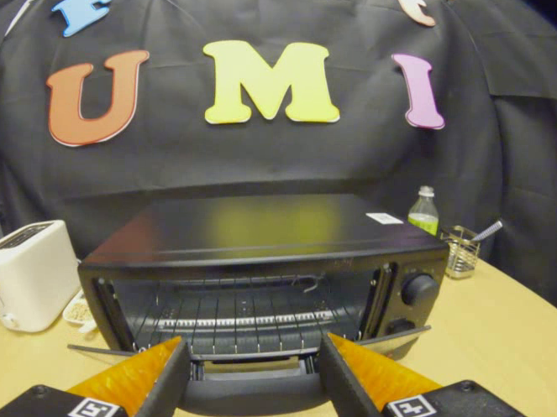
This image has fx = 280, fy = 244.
Query: From this vantage point, how far off is the small white sticker at (385, 218)? I need it in cm. Just the number.
Result: 28
Query: Which would the camera see as farther away: the white toaster at (27, 274) or the spot at (486, 265)?
Result: spot at (486, 265)
Query: Which object, the toaster oven at (263, 284) or the spot at (315, 73), has more distance to the camera?
Result: spot at (315, 73)
Query: Between the spot at (412, 100) and the spot at (60, 138), which is at greater depth?
Result: spot at (412, 100)
Query: How far is the spot at (153, 230) from me, looking through this camera? I need it in cm. Just the number.
Result: 24
Query: Measure how far the white toaster at (27, 274) and the toaster oven at (263, 284) are from each other. I need it in cm. Just the number.
Result: 37
